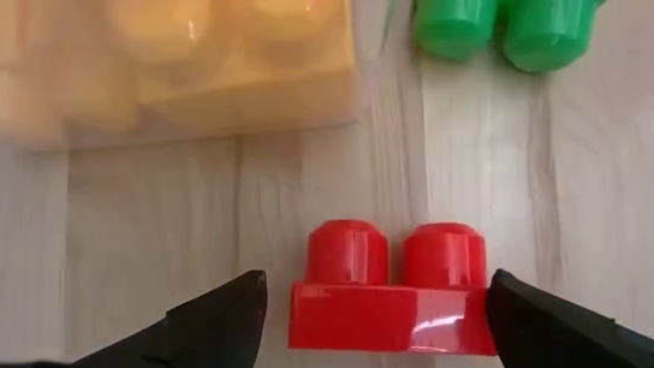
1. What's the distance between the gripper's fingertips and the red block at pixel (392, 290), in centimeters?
Approximately 0.6 centimeters.
